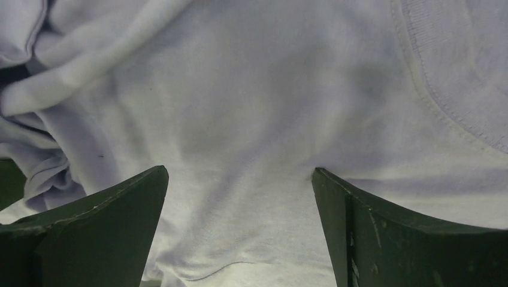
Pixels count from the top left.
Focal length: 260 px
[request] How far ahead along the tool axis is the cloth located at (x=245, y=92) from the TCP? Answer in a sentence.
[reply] In the pointing direction, the distance still to close between the jaws and the cloth located at (x=245, y=92) is 2.8 cm.
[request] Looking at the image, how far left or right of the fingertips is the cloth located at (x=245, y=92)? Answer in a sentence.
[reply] Compared with the fingertips, the cloth located at (x=245, y=92) sits off to the side by 0.3 cm right.
